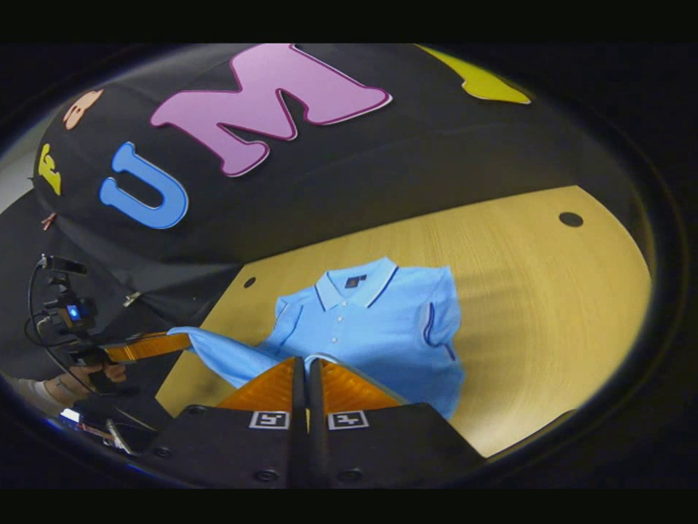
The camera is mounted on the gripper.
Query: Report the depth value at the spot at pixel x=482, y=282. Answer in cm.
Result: About 33.3 cm from the camera.
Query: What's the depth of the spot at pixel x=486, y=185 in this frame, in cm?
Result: It's roughly 43.7 cm from the lens.
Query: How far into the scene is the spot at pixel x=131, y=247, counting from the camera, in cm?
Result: 54.4 cm from the camera.
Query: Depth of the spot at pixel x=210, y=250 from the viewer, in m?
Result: That's 0.668 m.
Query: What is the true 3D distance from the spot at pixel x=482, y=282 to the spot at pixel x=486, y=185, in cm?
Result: Roughly 26.9 cm in a straight line.
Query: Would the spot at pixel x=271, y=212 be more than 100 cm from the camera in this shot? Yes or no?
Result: no
